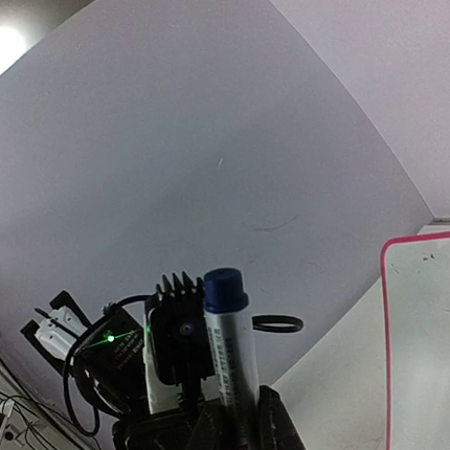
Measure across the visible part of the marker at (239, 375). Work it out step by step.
True size ≈ 1.0 cm
Edge pixels: (217, 379), (257, 373)
Size in the image = √((257 - 217)² + (379 - 373)²) = 40 px
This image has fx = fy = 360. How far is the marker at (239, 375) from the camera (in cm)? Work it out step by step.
Depth = focal length · true size / size in the image = 360 · 1.0 / 40 = 9.0 cm
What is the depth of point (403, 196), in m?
0.881
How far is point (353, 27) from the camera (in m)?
0.654
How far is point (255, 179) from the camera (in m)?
0.793
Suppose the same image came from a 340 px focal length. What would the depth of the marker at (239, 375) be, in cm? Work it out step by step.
Depth = focal length · true size / size in the image = 340 · 1.0 / 40 = 8.5 cm
